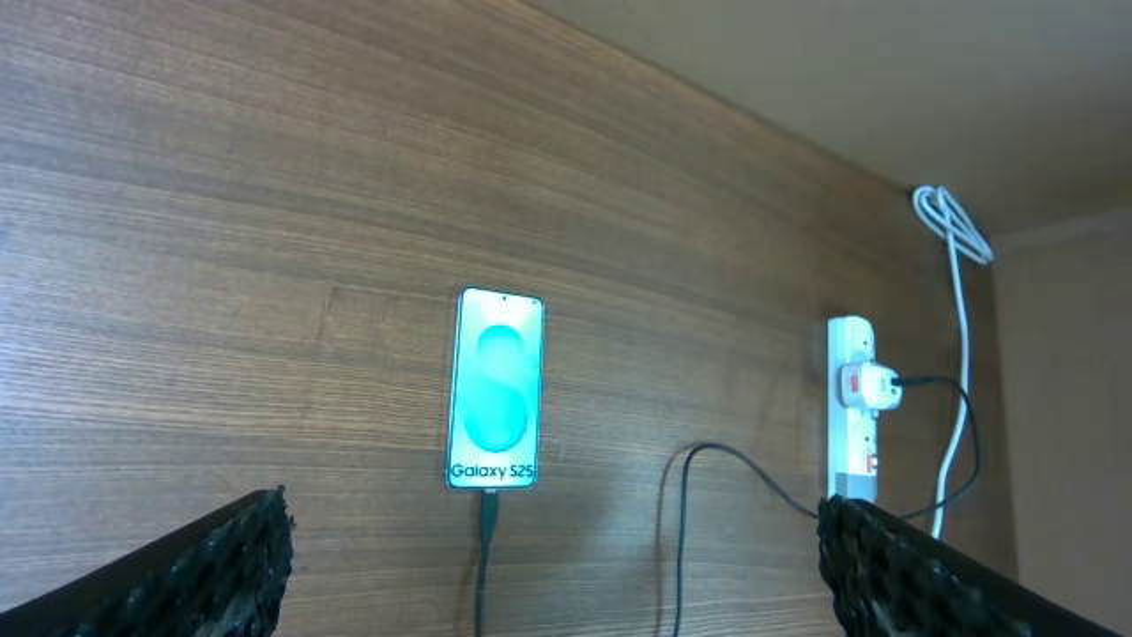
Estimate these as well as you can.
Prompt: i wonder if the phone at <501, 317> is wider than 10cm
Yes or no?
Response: no

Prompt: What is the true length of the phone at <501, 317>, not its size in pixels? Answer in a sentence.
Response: The longest visible dimension of the phone at <501, 317> is 14.4cm.

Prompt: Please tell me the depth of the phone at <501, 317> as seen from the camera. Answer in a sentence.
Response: The phone at <501, 317> appears at a camera distance of 43.9cm.

